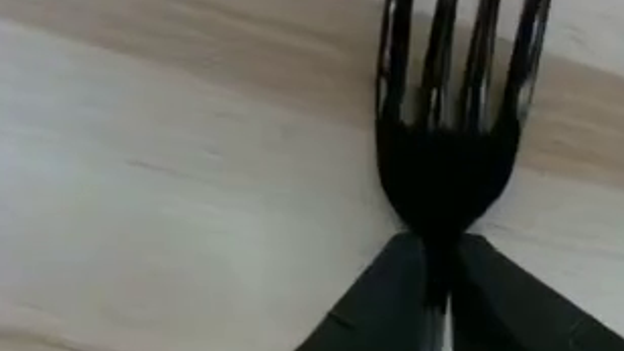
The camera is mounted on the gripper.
### Find the distance between the teal fork seen at (446, 175) and pixel (313, 201). Give it in millimeters. Just the number.
22

### Along the viewing direction, how far away is pixel (19, 285) (millimeters)? Just the number.
121

### Range to pixel (458, 118) (millimeters)? Just the number.
97

### What's the camera depth reading for pixel (398, 78) (millimeters)? Just the number.
97

### the teal fork seen at (446, 175) further than 40mm from cam
Yes or no?
Yes

### Is pixel (471, 337) less than 34mm from the camera? Yes or no?
No

### Compute the depth of pixel (140, 266) in camera coordinates. Give it in millimeters. Just the number.
116

### How far does pixel (313, 201) lie from the point of view of this shot (millimeters)? Just the number.
107

